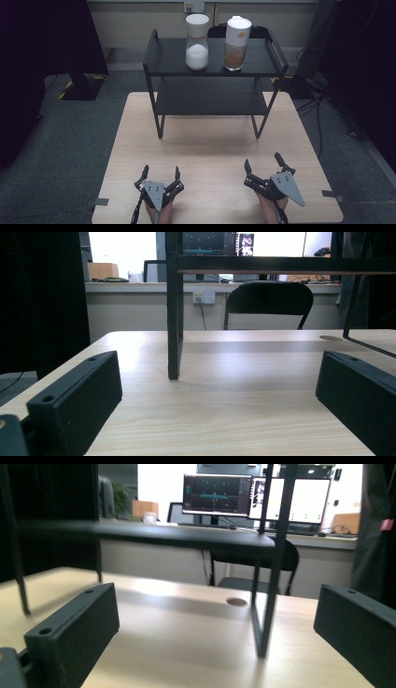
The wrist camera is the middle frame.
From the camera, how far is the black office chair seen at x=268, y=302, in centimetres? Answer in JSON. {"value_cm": 93.2}
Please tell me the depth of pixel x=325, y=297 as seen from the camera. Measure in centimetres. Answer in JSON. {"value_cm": 149.0}
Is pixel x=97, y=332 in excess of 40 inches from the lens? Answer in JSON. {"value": true}
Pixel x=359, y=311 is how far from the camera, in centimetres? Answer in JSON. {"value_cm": 125.2}
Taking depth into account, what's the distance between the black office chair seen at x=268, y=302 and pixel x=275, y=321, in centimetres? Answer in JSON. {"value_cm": 55.9}
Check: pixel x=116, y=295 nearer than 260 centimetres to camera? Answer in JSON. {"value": true}
